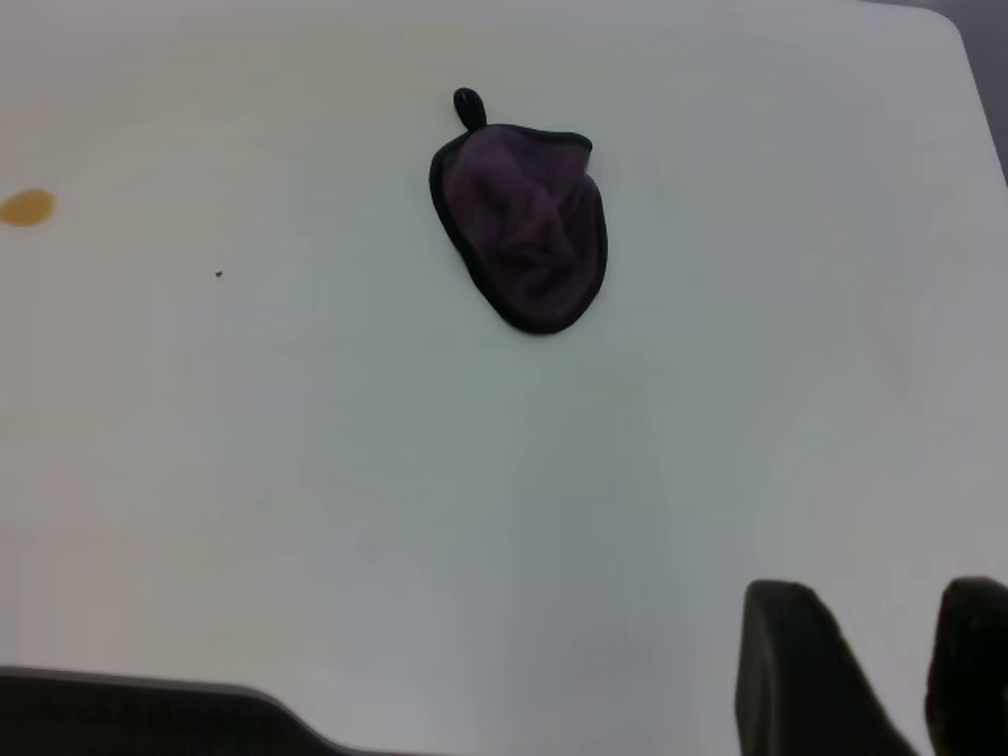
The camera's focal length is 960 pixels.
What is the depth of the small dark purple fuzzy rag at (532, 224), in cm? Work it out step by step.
True size ≈ 12.4 cm
Edge pixels: (432, 184), (606, 255)
Apparent size = √((606 − 432)² + (255 − 184)²) = 188 px
Depth = focal length × true size ÷ apparent size = 960 × 12.4 ÷ 188 = 63.3 cm
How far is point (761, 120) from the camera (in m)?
0.688
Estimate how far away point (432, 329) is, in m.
0.575
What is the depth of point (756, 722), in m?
0.112
